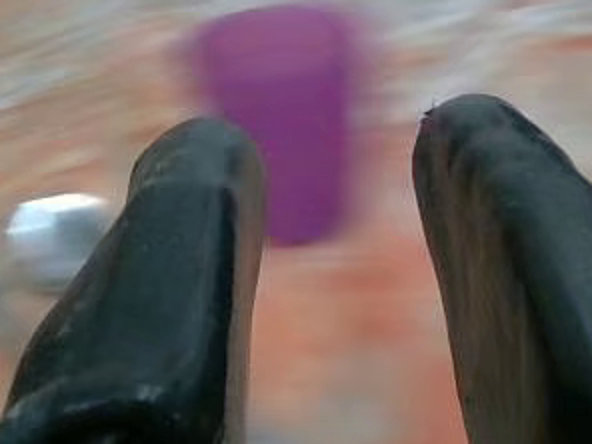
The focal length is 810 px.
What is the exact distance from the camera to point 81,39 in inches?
25.50

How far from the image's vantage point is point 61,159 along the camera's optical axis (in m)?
0.446

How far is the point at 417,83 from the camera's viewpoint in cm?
46.5

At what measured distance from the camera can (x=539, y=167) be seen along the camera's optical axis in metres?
0.077

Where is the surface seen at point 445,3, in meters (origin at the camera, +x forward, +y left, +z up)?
(0.600, -0.112, 0.165)

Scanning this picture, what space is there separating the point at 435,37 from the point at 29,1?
0.455 m

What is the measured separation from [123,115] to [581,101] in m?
0.265

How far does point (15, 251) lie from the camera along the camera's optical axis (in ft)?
1.183

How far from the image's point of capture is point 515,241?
70 mm

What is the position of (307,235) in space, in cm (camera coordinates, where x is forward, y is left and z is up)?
(32.7, -0.5, -0.5)

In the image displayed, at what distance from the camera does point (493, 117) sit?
9.0cm

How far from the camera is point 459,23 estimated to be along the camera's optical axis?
553mm
